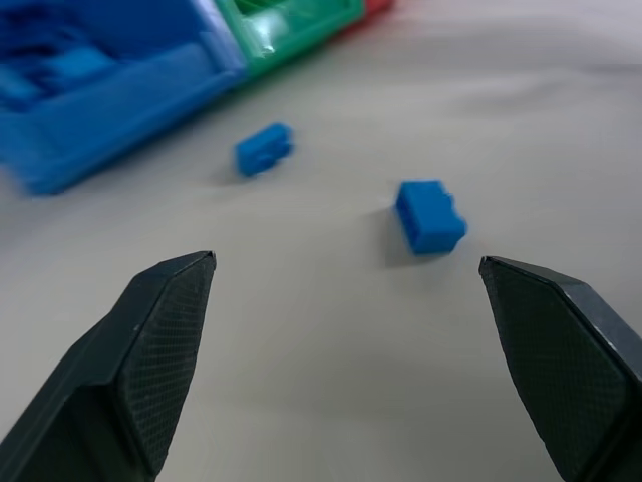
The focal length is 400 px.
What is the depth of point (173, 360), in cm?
7.2
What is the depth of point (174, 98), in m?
0.20
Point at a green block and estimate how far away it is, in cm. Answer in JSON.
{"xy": [268, 42], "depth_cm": 23.5}
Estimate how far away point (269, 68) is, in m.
0.24
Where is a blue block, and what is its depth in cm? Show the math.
Location: (431, 221)
Endpoints: (403, 226), (452, 207)
Span in the image = sqrt((452 - 403)^2 + (226 - 207)^2) = 53 px
Actual span: about 2.2 cm
Distance from the camera = focal length * actual span / span in the image = 400 * 2.2 / 53 = 16.6 cm
